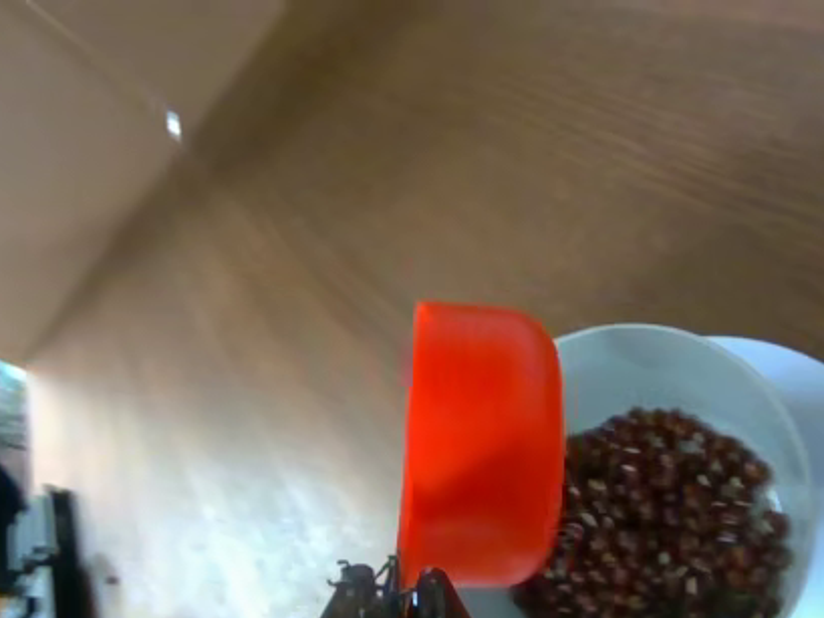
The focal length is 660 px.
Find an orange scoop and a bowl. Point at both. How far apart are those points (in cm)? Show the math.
Orange scoop: at (486, 431), depth ~ 10.4 cm
Bowl: at (635, 365), depth ~ 22.4 cm
Gap across the image ~ 6.6 cm
Depth gap = 22.4 - 10.4 = 12.0 cm
Distance = sqrt(gap across the image**2 + depth gap**2) = sqrt(6.6**2 + 12.0**2) = 13.7 cm
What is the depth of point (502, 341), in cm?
11.5
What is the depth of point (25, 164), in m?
0.791
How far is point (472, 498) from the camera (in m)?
0.102
